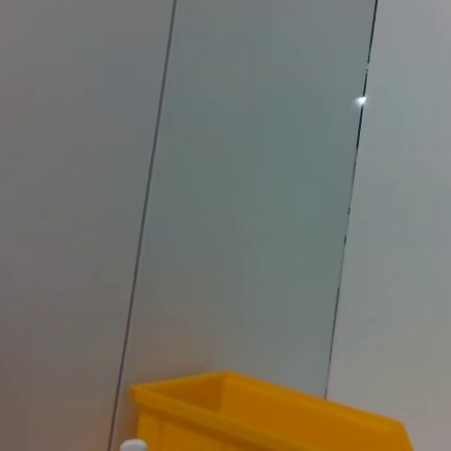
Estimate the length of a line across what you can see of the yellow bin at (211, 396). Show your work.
Real span ≈ 19.7 cm
Edge pixels: (141, 411), (365, 411)
Apparent span = 365 − 141 = 224 px
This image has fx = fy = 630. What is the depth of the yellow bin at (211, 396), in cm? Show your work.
Distance from the camera = focal length × real span / apparent span = 630 × 19.7 / 224 = 55.4 cm
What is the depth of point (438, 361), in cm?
79.6
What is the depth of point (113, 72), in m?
0.498
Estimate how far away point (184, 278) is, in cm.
59.3
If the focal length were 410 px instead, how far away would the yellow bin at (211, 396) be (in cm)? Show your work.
Distance from the camera = focal length × real span / apparent span = 410 × 19.7 / 224 = 36.1 cm
